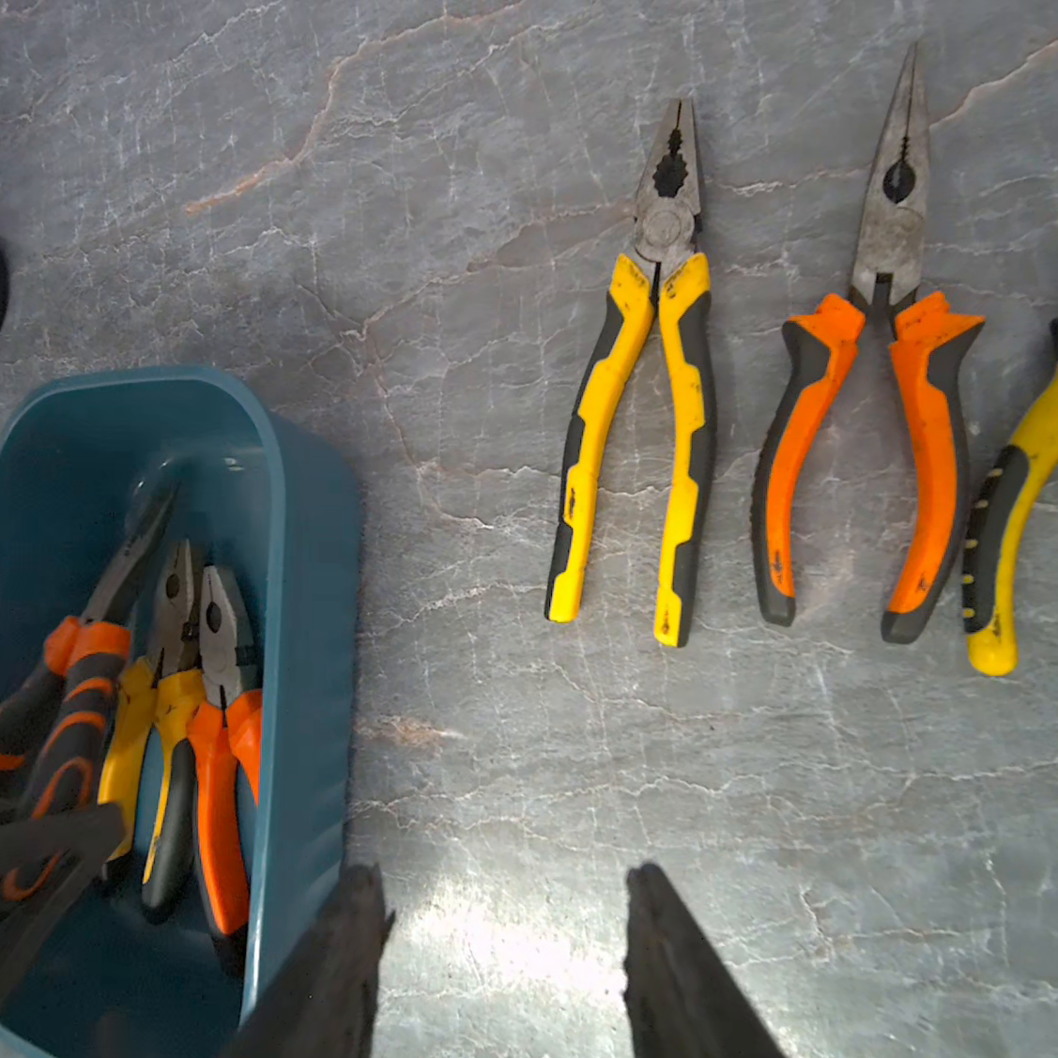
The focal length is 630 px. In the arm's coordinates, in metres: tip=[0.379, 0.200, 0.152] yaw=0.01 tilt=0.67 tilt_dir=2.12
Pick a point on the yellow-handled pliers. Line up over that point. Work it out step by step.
Yellow-handled pliers: at (663, 271)
Spot straight below the gripper: (646, 738)
Gap right in the picture ≈ 0.011 m
Gap up in the picture ≈ 0.154 m
Picture right, in the arm's axes = (cos(yaw), sin(yaw)) = (cos(0.01), sin(0.01)) = (1.000, 0.010)
Picture up, in the arm's axes = (-sin(yaw), cos(yaw)) = (-0.010, 1.000)
Move = gap right * picture right + gap up * picture up = 0.011 * (1.000, 0.010) + 0.154 * (-0.010, 1.000) = (0.009, 0.154) m
Goal = tip + move = (0.379, 0.200) + (0.009, 0.154) = (0.388, 0.354) m
Distance to move = sqrt(0.009^2 + 0.154^2) = 0.154 m
Lined up to begin with (within 0.02 m)? 0.154 >= 0.02, so no
